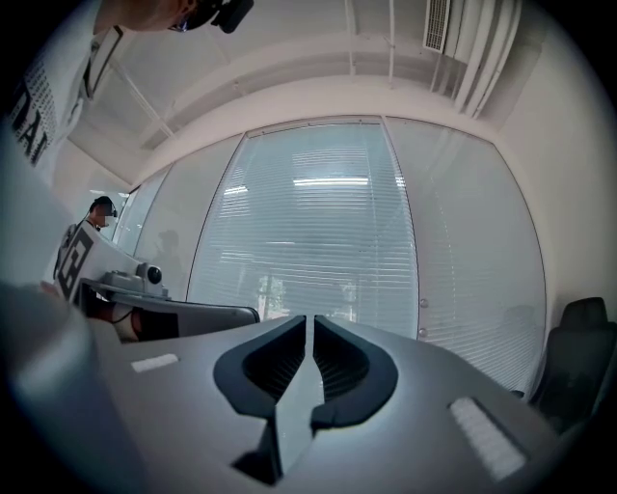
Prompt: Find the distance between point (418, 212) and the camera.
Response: It's 0.562 metres away.

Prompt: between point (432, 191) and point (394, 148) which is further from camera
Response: Point (394, 148) is more distant.

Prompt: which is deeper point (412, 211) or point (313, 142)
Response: It's point (313, 142).

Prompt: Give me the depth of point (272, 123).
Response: Approximately 0.987 metres.

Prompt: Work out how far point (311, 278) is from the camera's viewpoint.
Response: Depth: 0.571 metres.

